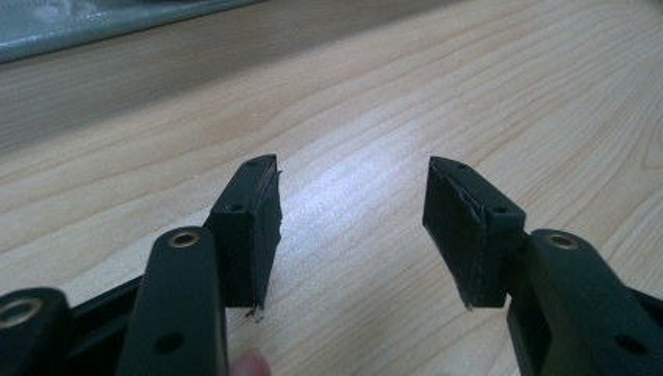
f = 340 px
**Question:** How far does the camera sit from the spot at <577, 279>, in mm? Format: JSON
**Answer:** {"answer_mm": 60}

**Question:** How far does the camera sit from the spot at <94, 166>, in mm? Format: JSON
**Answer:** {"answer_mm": 128}

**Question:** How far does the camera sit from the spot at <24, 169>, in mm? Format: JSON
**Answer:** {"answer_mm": 122}

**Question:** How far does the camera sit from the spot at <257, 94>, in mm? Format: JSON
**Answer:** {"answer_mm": 161}

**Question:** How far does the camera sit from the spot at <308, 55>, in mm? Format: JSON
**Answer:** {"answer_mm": 181}

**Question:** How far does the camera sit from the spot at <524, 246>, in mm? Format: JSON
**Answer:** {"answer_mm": 74}

